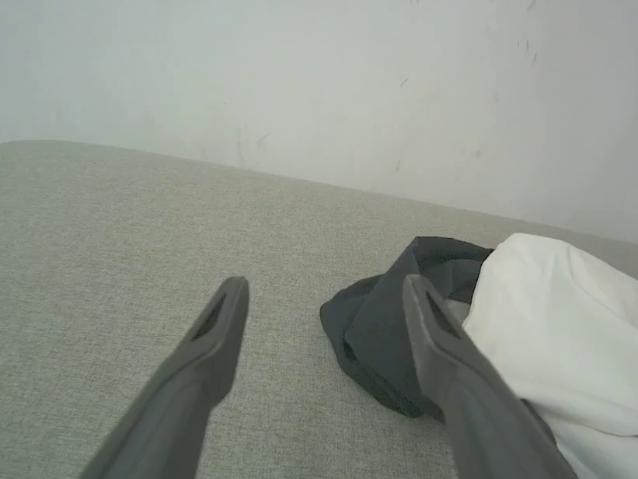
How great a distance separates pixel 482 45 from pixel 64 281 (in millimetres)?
547

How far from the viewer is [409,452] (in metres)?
0.199

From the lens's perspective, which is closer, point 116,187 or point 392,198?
point 116,187

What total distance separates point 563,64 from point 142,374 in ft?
2.065

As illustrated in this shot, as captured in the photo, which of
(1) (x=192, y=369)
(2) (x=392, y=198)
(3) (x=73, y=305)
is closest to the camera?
(1) (x=192, y=369)

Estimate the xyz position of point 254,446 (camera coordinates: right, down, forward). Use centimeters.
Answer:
(-3.2, 10.3, 19.2)

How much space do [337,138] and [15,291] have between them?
44.2 cm

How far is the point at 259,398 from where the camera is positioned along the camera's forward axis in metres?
0.211

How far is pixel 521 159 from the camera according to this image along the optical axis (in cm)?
60.0

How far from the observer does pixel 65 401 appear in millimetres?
196

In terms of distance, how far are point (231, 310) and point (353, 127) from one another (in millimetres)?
523

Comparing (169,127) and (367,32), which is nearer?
(367,32)

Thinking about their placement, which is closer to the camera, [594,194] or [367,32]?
[367,32]

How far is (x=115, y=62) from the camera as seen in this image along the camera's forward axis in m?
0.528

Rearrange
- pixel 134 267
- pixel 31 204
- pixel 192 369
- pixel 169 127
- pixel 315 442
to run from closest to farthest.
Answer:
1. pixel 192 369
2. pixel 315 442
3. pixel 134 267
4. pixel 31 204
5. pixel 169 127

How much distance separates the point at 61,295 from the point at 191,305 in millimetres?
81

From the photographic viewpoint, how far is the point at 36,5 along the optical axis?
49.0 cm

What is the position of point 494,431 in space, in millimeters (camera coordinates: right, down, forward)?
(28, 31, 60)

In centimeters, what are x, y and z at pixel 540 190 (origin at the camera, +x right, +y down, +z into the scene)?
(37.7, -8.4, 63.1)

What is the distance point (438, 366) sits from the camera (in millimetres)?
78

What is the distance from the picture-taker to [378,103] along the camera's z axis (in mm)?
553

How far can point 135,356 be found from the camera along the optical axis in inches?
8.67

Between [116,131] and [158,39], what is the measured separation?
158mm
